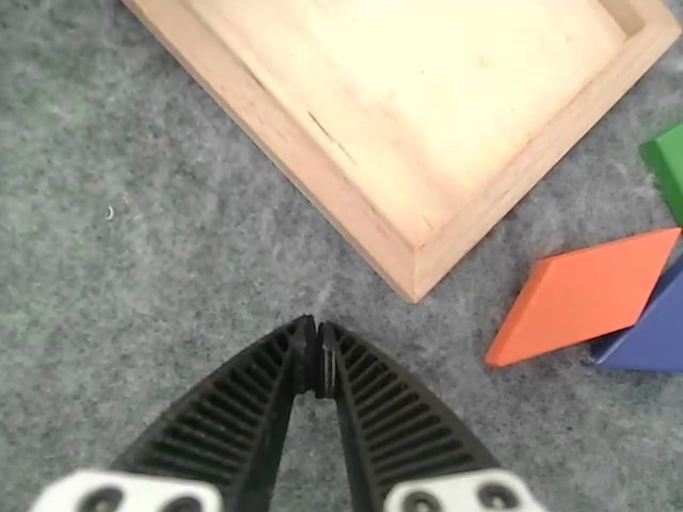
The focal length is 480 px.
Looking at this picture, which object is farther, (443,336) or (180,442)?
(443,336)

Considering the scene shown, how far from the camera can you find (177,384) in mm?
131

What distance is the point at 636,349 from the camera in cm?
14.8

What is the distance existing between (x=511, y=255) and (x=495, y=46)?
6.4 cm

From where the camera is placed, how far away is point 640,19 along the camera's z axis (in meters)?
0.15

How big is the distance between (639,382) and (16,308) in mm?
183

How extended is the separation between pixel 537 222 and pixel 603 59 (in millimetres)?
57

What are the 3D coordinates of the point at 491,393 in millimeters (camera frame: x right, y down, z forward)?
(46, 42, 145)

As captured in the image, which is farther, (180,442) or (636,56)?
(636,56)

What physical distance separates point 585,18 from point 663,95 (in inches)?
1.48

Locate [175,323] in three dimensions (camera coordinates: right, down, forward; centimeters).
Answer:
(-4.4, 2.0, 13.2)

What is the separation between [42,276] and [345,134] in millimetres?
90

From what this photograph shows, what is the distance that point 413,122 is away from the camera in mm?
144

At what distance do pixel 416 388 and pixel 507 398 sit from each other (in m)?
0.06

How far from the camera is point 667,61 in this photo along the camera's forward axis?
162 millimetres

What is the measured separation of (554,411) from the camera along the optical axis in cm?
14.8

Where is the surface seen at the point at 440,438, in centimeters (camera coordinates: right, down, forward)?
(1.9, 3.5, 9.0)

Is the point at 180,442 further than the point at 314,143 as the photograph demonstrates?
No

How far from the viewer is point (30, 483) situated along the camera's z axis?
0.12m

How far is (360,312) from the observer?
0.14 m

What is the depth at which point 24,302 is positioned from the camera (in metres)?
0.13
